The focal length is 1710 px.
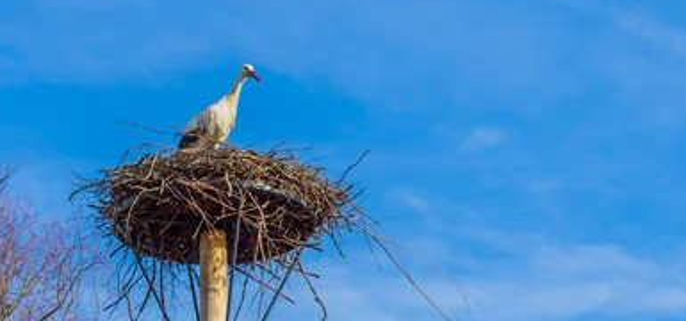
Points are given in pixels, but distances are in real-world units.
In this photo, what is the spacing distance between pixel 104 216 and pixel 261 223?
46.3 inches

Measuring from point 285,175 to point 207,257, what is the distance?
76 cm

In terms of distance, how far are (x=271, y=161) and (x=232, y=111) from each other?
7.63 ft

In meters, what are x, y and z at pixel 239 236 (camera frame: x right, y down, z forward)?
(-0.69, 0.51, 11.48)

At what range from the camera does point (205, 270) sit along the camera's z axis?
1136 centimetres

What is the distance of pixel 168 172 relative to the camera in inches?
447

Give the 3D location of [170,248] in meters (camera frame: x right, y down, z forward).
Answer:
(-1.19, 0.61, 11.82)

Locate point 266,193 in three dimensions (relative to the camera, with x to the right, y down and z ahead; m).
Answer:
(-0.51, 0.22, 11.40)

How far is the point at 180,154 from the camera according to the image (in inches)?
452

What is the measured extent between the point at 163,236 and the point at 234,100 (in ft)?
8.31

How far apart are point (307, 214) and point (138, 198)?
47.9 inches

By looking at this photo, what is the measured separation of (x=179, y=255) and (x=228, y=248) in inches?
17.4

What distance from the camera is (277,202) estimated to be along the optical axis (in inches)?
453

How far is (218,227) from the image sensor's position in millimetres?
11481

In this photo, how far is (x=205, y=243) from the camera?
1148 centimetres

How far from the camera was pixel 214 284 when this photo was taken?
1132 centimetres

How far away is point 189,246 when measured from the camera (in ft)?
38.8

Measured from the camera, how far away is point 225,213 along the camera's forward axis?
11300 mm
